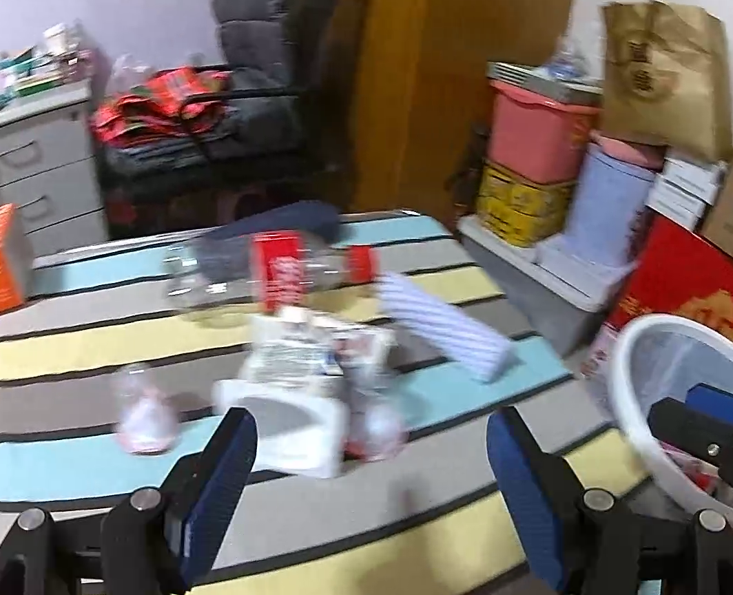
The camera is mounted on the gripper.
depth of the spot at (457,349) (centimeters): 28.7
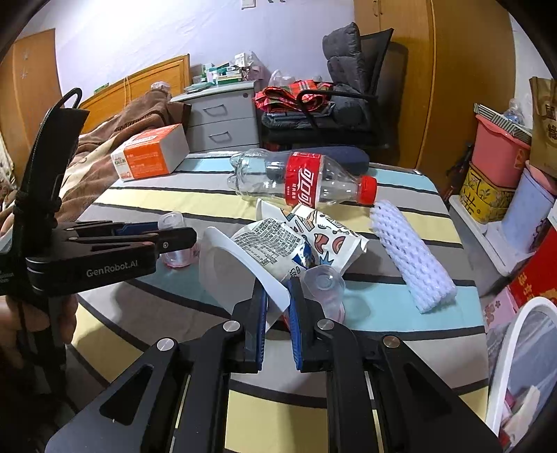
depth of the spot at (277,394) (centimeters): 10.7
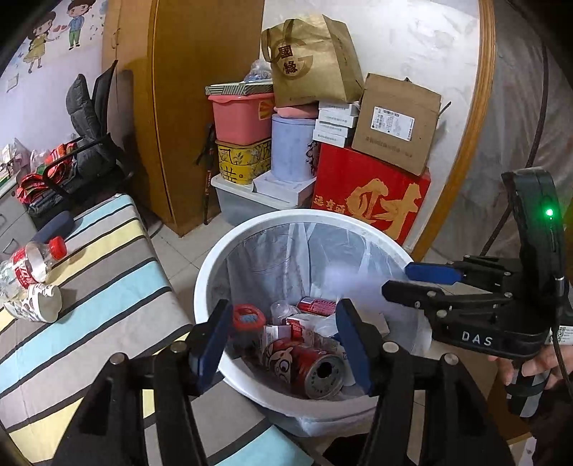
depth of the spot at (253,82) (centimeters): 65.2
